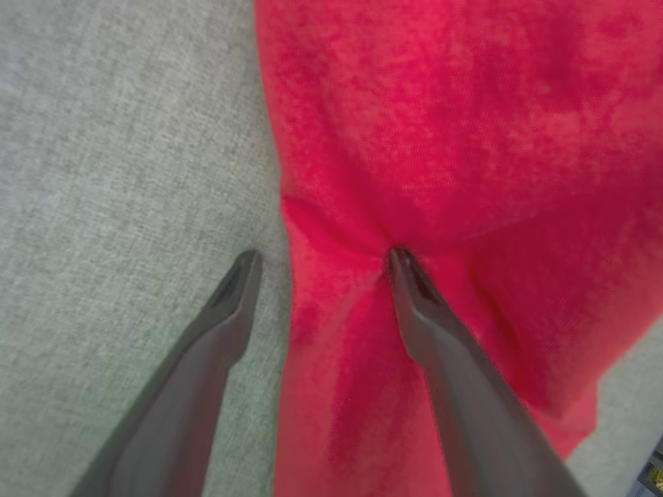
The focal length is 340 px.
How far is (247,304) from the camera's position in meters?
0.084

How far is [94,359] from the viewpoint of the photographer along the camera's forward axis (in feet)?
0.293

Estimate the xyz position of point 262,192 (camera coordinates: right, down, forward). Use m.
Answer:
(-0.020, -0.016, 0.097)

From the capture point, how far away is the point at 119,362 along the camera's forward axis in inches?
3.60

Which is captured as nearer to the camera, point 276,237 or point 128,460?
point 128,460

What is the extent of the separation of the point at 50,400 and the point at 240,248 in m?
0.067

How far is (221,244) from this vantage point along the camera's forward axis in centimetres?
9.5

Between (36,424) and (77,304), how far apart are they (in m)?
0.036

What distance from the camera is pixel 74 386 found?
89 millimetres

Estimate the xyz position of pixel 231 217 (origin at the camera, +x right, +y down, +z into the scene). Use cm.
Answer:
(-2.9, -0.9, 9.5)

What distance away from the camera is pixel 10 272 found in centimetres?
7.9

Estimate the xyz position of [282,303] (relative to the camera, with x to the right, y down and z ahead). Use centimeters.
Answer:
(-1.5, 1.7, 10.6)

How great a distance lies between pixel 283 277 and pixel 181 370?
0.044 meters

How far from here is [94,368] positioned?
3.53 inches

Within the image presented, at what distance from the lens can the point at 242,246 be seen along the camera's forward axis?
0.098 metres

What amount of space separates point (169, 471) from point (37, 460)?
67 millimetres

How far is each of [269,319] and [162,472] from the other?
54 millimetres

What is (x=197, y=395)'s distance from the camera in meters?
0.065

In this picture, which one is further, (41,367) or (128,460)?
(41,367)

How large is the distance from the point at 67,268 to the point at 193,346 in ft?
0.147
